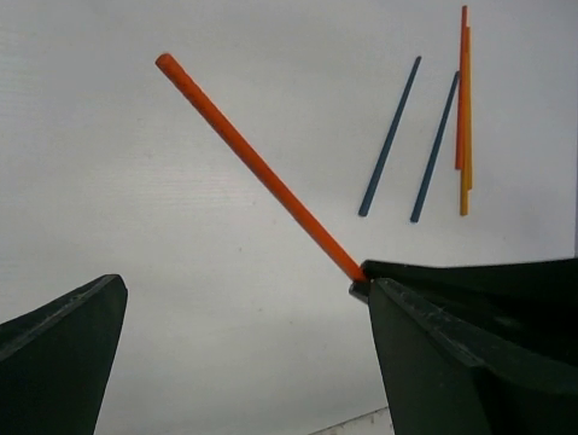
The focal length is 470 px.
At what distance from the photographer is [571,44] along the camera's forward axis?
0.72 metres

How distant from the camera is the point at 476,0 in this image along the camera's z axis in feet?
1.86

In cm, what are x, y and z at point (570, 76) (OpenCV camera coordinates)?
(41.9, -20.9, 72.5)

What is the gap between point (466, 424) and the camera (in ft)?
0.26

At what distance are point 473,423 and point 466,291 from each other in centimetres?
12.5

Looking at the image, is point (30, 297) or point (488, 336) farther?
point (30, 297)

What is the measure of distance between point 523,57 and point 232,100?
460 millimetres

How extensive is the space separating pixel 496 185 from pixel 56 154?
0.51 metres

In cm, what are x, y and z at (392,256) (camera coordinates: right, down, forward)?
(10.5, 4.0, 48.4)

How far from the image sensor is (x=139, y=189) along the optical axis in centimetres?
32.1

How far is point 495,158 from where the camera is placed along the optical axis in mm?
600

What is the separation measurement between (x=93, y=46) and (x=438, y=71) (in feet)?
1.21

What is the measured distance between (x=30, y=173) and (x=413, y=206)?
0.36 m

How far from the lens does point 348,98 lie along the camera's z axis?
442 millimetres

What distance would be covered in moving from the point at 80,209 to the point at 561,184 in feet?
2.24

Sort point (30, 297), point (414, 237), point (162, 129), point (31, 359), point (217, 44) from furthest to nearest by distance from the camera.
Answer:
1. point (414, 237)
2. point (217, 44)
3. point (162, 129)
4. point (30, 297)
5. point (31, 359)

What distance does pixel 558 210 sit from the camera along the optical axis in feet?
2.32

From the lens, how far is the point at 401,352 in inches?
4.58

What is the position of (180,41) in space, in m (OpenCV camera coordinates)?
(-0.078, -0.126, 0.339)

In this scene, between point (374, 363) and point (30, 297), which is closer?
point (30, 297)

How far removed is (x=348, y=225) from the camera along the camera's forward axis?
445 millimetres

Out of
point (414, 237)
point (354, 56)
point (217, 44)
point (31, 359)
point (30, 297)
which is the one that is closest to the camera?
point (31, 359)

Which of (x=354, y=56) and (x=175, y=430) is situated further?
(x=354, y=56)
